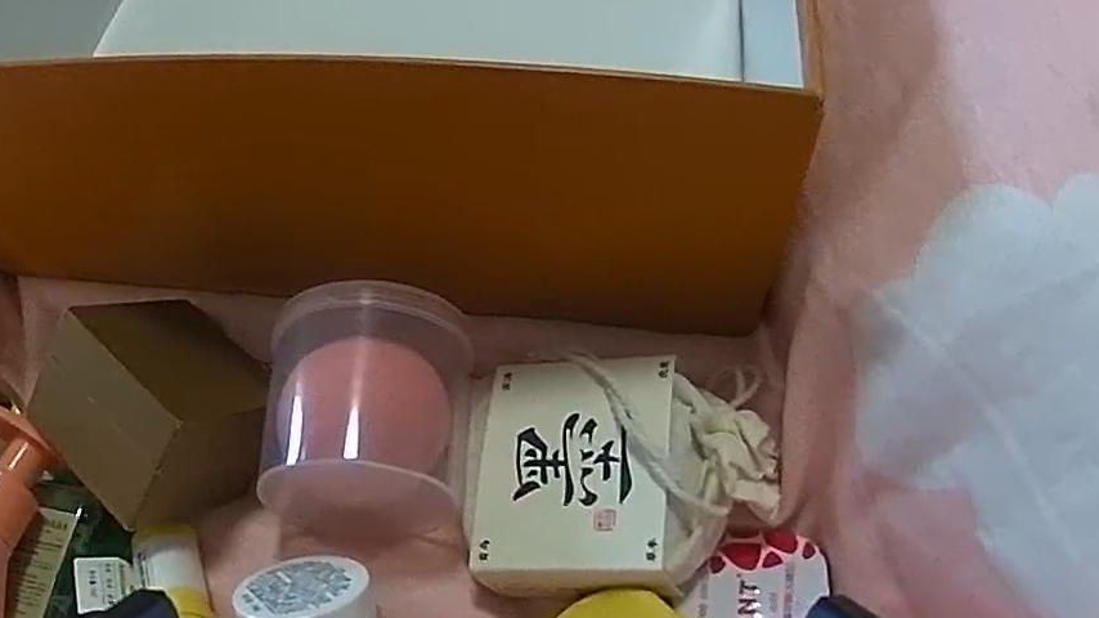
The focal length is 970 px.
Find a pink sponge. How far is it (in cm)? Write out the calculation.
Position in the image: (357, 415)
Endpoints: (280, 395), (451, 408)
Span in the image = √((451 − 280)² + (408 − 395)²) = 171 px
Physical span ≈ 4.9 cm
Depth = focal length × physical span ÷ span in the image = 970 × 4.9 ÷ 171 = 27.8 cm
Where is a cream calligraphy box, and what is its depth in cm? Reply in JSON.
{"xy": [575, 492], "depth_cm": 26.9}
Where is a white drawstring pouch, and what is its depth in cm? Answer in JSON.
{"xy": [723, 453], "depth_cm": 26.2}
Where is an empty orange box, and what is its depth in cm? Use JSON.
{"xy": [369, 189], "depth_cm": 27.1}
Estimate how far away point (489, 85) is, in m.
0.228
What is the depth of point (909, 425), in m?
0.234
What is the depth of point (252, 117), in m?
0.249
